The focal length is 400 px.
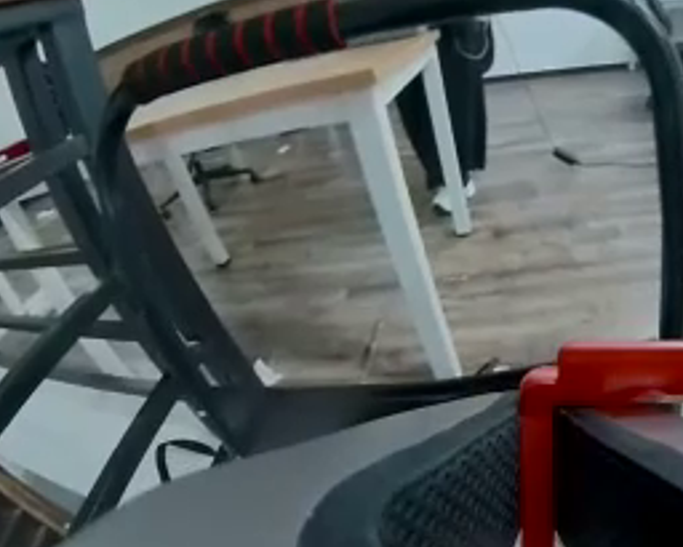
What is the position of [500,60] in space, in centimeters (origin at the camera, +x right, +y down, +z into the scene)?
(145.0, -213.7, 347.2)

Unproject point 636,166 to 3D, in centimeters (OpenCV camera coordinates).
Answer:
(133.7, -47.5, 148.9)

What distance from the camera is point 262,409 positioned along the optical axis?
453mm

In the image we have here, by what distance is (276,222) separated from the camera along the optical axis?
7.339 feet

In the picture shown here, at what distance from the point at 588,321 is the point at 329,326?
80.4 centimetres

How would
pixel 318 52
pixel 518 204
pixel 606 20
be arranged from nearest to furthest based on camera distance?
pixel 606 20 → pixel 318 52 → pixel 518 204

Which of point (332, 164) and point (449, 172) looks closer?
point (449, 172)

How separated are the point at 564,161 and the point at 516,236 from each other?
0.724m

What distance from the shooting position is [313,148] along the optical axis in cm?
326.2

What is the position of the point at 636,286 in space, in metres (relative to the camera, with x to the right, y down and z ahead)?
(0.832, 0.073, 0.974)

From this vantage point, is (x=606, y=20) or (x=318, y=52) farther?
(x=318, y=52)

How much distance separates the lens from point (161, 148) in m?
0.794

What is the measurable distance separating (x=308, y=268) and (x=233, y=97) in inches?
42.16

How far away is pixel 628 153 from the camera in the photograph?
1619 mm

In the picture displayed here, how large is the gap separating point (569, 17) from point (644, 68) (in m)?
4.030

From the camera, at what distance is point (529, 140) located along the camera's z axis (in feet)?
6.948

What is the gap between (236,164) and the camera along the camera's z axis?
3.486 m

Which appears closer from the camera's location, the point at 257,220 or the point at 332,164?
the point at 257,220

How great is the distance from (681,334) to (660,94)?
0.209 metres

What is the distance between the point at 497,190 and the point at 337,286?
84.4 cm

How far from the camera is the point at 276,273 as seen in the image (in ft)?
5.895

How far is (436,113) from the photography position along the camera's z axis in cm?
126.5

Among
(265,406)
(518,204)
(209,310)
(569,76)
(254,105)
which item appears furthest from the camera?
(569,76)
